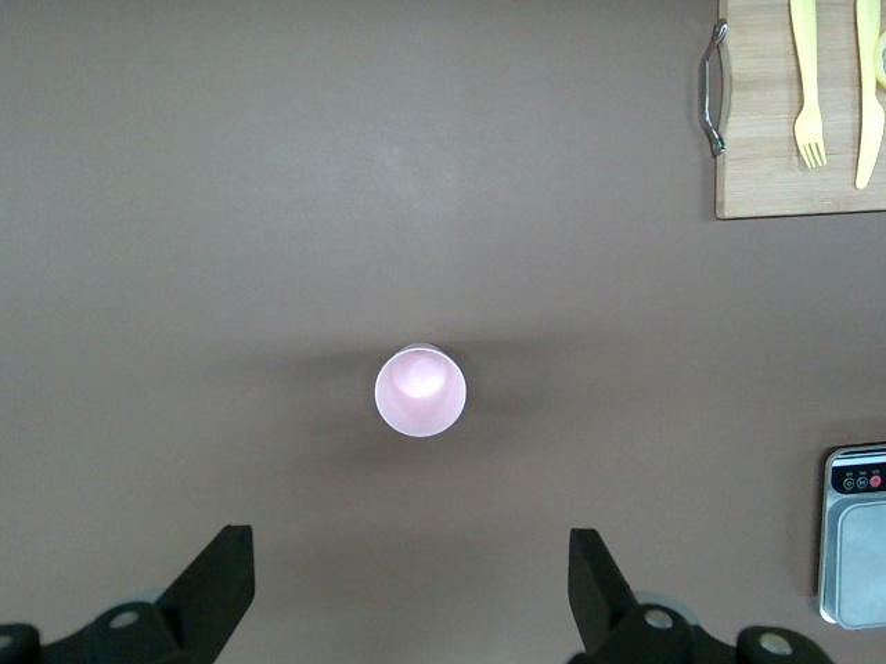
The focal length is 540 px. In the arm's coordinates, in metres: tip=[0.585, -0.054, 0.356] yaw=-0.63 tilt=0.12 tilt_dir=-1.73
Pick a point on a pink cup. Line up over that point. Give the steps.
Pink cup: at (420, 383)
Where the gripper would land: (415, 329)
Offset right in the image ≈ 0.002 m
Offset up in the image ≈ -0.053 m
Image right, in the arm's axes = (cos(yaw), sin(yaw)) = (cos(-0.63), sin(-0.63)) = (0.808, -0.589)
Image up, in the arm's axes = (-sin(yaw), cos(yaw)) = (0.589, 0.808)
Move = offset right × image right + offset up × image up = 0.002 × (0.808, -0.589) + (-0.053) × (0.589, 0.808) = (-0.030, -0.044) m
New position = tip + move = (0.585, -0.054) + (-0.030, -0.044) = (0.555, -0.098) m
Distance to move = √((-0.030)² + (-0.044)²) = 0.053 m
Already lined up (within 0.02 m)? 0.053 ≥ 0.02, so no
